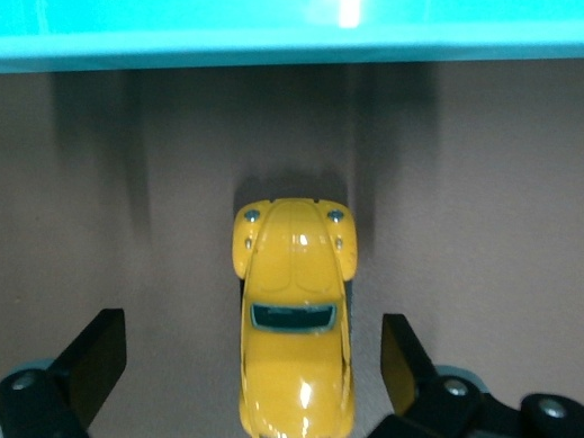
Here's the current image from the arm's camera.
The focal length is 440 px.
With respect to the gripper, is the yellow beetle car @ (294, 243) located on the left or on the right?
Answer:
right
